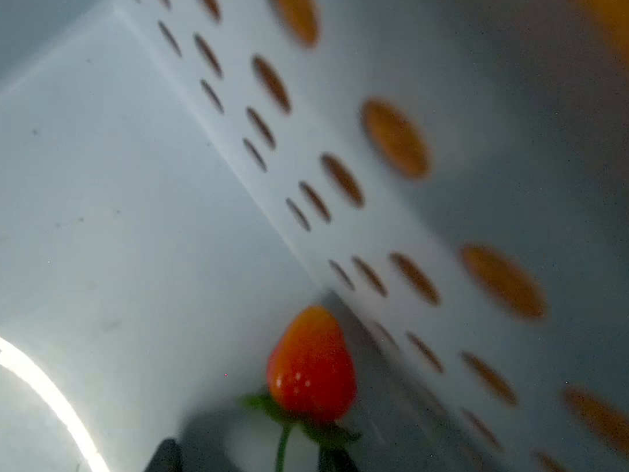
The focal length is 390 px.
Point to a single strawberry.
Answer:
(311, 367)

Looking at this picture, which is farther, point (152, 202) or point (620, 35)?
point (620, 35)

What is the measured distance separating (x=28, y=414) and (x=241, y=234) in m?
0.07

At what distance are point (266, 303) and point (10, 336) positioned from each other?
7.1 centimetres

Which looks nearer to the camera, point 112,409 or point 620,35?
point 112,409

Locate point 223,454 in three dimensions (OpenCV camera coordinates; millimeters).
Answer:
(-25, 56, 103)

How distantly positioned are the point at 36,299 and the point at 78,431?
35 mm

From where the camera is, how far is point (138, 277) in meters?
0.10

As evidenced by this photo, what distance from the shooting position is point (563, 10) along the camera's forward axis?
146mm

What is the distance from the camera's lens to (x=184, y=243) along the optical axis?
0.345 feet

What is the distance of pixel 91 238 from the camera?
0.323 ft

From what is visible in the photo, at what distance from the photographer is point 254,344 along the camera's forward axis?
10.7cm

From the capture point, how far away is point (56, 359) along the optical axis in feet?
0.31

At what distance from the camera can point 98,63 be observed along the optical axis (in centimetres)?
10.1

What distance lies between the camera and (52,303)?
0.09 meters

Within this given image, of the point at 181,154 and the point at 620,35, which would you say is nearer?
the point at 181,154

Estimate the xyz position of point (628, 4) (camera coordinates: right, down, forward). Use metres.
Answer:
(0.099, -0.070, 0.151)

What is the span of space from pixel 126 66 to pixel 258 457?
0.357ft
